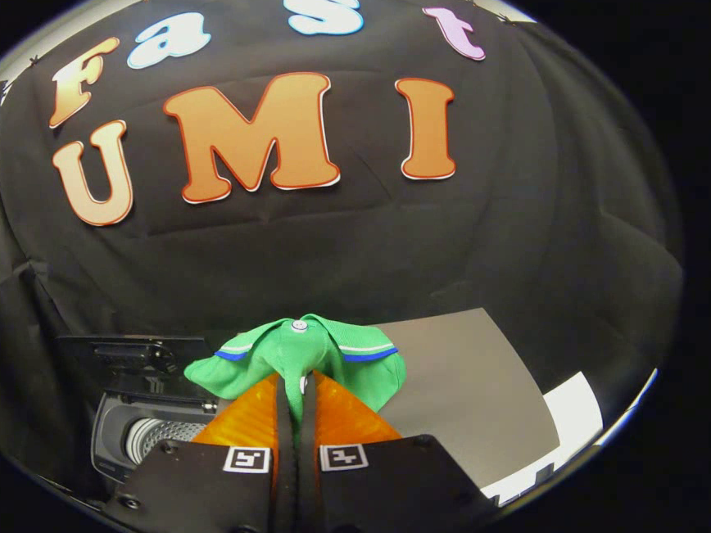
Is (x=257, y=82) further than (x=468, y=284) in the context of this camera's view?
No

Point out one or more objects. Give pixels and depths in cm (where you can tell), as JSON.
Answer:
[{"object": "grey worktop", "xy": [469, 389]}, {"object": "green polo shirt", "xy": [297, 356]}, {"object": "toy washing machine", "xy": [138, 422], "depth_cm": 37.1}, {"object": "white sheet", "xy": [572, 413]}]

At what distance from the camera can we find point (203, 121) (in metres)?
0.40

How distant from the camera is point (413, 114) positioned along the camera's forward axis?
1.616 feet

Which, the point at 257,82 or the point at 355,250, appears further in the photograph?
the point at 355,250

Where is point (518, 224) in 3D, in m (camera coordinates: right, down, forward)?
(0.542, -0.146, 0.720)

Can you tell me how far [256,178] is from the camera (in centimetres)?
50.8

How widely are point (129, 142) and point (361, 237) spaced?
63.7cm

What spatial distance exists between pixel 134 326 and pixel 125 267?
0.965ft

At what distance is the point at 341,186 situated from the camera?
1.850 feet

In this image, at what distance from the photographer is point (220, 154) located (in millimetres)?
455

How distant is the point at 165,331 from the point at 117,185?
0.58 m

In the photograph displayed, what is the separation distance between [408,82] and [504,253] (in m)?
0.64

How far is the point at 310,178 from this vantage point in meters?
0.54

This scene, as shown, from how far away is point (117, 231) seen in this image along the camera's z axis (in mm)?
481

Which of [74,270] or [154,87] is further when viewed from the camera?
[74,270]

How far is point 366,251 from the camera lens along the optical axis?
0.67m

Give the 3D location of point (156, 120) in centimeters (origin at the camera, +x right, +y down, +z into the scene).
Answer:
(-40.6, -37.6, 36.1)
